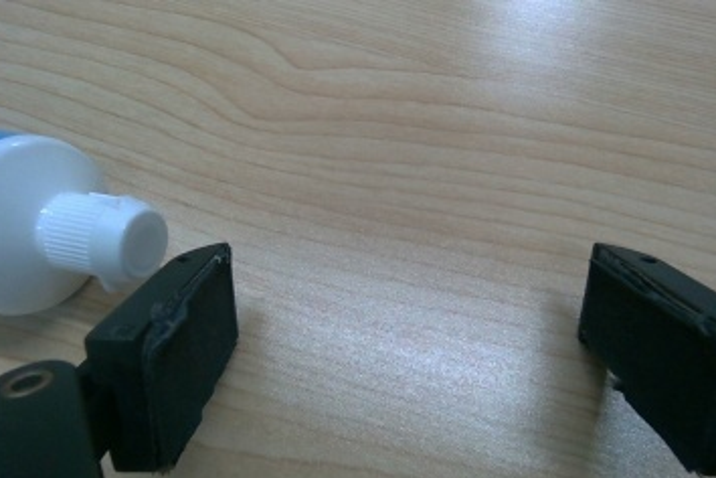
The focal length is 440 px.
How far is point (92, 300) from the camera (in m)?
0.11
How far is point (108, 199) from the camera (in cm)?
8.8
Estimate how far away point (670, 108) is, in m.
0.14
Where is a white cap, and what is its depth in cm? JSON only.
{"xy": [100, 229], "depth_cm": 8.3}
